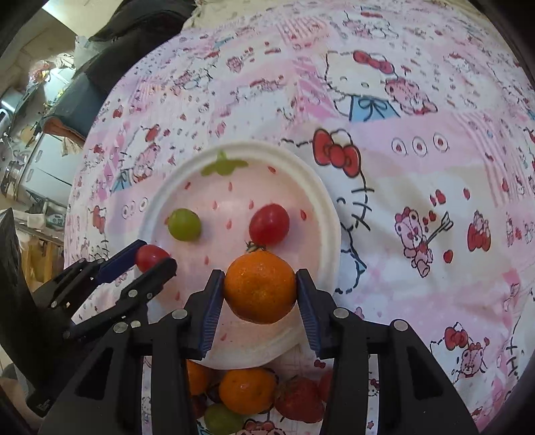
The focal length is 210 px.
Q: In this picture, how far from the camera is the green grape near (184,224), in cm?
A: It's about 18.1 cm away.
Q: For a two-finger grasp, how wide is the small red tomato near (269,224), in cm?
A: It's about 3.5 cm across.
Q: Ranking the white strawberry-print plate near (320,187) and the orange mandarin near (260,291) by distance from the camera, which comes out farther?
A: The white strawberry-print plate is farther.
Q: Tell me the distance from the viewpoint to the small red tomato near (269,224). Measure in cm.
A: Looks like 15.1 cm.
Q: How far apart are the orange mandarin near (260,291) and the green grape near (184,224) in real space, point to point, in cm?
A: approx 11.2 cm
